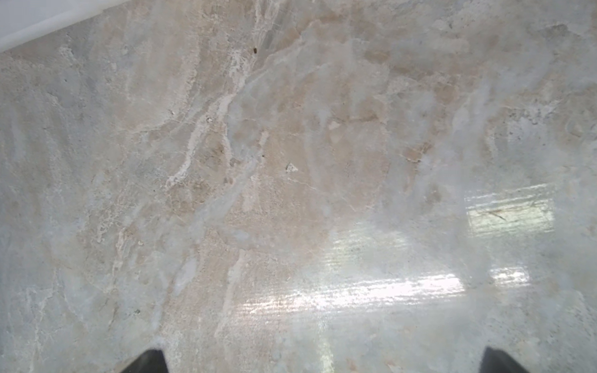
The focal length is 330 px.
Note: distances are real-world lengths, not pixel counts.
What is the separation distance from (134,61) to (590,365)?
37.9 cm

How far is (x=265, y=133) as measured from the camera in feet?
0.819

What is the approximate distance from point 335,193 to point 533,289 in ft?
0.456

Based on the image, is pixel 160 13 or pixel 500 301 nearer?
pixel 500 301

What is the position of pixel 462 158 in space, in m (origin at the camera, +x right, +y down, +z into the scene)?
(0.104, -0.016, 0.204)

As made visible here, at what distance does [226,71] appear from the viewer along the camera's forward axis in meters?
0.254

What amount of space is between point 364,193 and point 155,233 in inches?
7.14

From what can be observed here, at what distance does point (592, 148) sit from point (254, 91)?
218 millimetres

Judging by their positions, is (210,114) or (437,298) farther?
(210,114)

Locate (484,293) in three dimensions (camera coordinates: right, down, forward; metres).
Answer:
(0.122, 0.065, 0.210)

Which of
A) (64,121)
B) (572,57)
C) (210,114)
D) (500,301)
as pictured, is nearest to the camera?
(572,57)

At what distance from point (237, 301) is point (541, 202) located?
0.227 m

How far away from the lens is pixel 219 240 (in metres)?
0.276

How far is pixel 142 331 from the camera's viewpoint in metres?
0.315

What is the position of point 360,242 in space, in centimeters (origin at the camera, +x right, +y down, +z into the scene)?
(4.4, 3.7, 23.5)

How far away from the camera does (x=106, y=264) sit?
0.320 m

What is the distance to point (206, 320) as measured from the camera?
0.951 ft

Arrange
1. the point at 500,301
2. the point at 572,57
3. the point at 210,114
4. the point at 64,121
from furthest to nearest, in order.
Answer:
the point at 64,121 > the point at 210,114 > the point at 500,301 > the point at 572,57

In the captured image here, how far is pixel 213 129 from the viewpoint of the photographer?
26.4 centimetres

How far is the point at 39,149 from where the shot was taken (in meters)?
0.331

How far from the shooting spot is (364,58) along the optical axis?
217mm

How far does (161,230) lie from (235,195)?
7.6 cm
